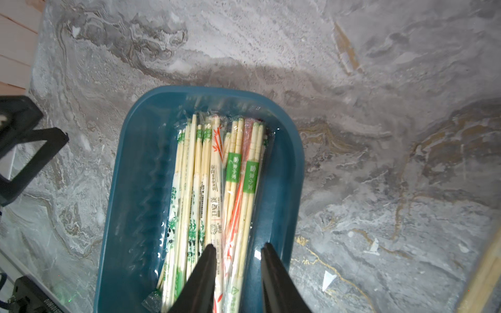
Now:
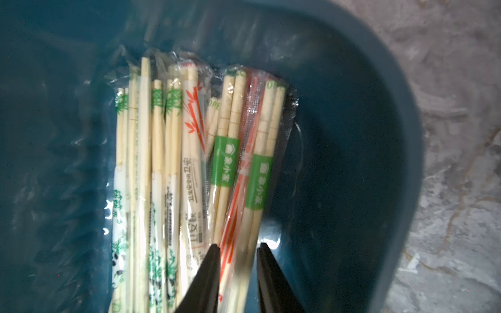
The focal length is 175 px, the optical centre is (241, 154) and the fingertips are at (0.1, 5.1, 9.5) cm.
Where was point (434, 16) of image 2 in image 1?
[357, 79]
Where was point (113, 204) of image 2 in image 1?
[171, 196]
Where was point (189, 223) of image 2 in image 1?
[212, 204]
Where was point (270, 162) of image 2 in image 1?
[256, 165]
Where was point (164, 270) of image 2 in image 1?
[197, 234]
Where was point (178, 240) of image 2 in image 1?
[206, 214]
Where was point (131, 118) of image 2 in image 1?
[185, 145]
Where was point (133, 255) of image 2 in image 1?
[180, 226]
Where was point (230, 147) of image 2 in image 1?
[236, 158]
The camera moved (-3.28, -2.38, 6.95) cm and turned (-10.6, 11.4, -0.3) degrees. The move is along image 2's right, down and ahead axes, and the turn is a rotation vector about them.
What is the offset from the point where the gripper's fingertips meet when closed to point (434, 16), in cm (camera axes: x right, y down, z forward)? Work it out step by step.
Match in image 1: (357, 79)
Lens distortion: small
Corrected for the turn = (357, 79) rotated by (10.6, -11.4, 0.3) degrees = (321, 48)
Disparity in x = 321 - 434 = -113 px
Pixels from centre = 321 - 241 = 80 px
Depth = (focal length * move right - pixels from centre * move ahead) / disparity = (175 * (-3.28) - 80 * 6.95) / (-113) = (-574 - 556) / (-113) = -1130 / (-113) = 10.0 cm
Right of the camera ~ 11.1 cm
Down from the camera ~ -7.3 cm
Offset = (right, down, depth) - fingertips = (11.1, -7.3, 10.0) - (0.1, 5.1, 9.5) = (11.0, -12.4, 0.5) cm
Between the fingers? no
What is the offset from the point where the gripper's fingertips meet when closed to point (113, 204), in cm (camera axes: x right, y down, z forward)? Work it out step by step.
Match in image 1: (171, 196)
Lens distortion: small
Corrected for the turn = (171, 196) rotated by (10.6, -11.4, 0.3) degrees = (129, 165)
Disparity in y = 165 - 204 = -39 px
Pixels from centre = 165 - 154 = 11 px
Depth = (focal length * move down - pixels from centre * move ahead) / disparity = (175 * (-2.38) - 11 * 6.95) / (-39) = (-416.5 - 76.45) / (-39) = -492.95 / (-39) = 12.6 cm
Right of the camera ~ -9.2 cm
Down from the camera ~ 3.3 cm
Offset = (right, down, depth) - fingertips = (-9.2, 3.3, 12.6) - (0.1, 5.1, 9.5) = (-9.3, -1.8, 3.1) cm
Between the fingers? no
